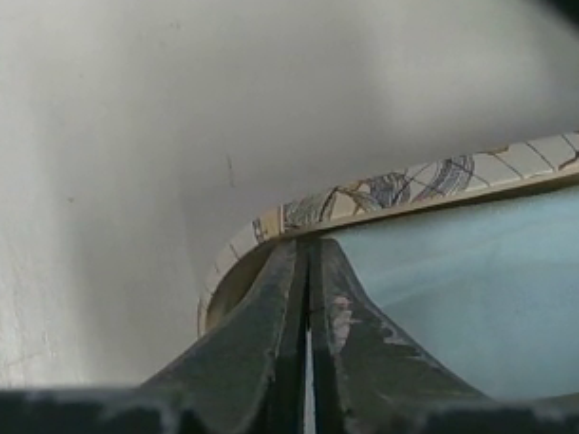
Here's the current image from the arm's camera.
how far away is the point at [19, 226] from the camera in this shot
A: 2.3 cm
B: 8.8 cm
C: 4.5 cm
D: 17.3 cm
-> D
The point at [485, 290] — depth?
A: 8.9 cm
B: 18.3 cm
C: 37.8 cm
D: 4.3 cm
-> B
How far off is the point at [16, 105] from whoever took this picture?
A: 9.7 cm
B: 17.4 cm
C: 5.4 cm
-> B
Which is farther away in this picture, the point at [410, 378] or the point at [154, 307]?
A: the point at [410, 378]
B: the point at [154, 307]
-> B
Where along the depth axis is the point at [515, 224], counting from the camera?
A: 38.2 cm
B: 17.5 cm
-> B
